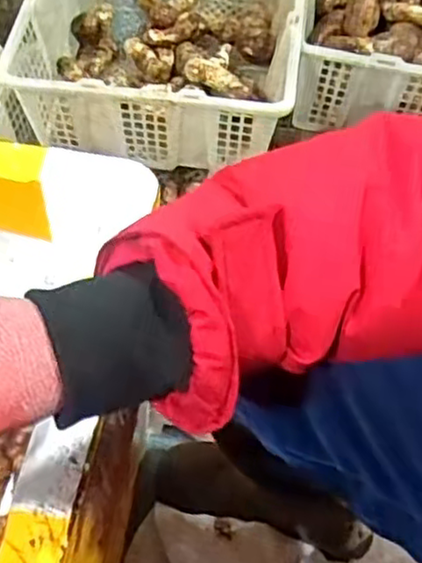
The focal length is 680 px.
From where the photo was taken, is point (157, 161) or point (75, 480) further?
point (157, 161)

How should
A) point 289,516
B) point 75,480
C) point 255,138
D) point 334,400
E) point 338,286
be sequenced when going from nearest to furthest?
1. point 338,286
2. point 75,480
3. point 334,400
4. point 289,516
5. point 255,138

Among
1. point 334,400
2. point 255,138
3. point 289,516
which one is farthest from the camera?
point 255,138

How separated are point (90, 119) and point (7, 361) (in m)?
0.604

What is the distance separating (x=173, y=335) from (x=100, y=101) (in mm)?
543

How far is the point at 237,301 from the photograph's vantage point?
12.36 inches

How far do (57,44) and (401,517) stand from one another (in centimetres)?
73.7

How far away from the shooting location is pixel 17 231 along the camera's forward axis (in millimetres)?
525

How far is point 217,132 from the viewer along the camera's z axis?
0.807 meters

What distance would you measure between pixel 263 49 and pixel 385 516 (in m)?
0.689

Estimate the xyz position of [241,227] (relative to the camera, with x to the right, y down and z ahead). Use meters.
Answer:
(0.013, -0.024, 0.302)

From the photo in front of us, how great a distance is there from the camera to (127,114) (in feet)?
2.604

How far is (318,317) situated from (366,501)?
18.0 centimetres

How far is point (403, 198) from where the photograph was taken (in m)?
0.334

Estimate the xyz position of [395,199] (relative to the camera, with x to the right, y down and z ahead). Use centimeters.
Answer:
(8.9, -4.0, 33.4)

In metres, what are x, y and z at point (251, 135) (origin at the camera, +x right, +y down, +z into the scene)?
(0.048, -0.175, 0.810)

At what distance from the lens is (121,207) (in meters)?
0.504

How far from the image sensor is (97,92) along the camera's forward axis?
2.481 ft

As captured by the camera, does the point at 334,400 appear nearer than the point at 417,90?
Yes

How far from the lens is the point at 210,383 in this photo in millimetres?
301

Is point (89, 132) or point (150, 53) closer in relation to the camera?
point (89, 132)

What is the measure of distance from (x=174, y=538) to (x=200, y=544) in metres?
0.029

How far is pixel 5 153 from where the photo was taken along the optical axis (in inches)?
18.93
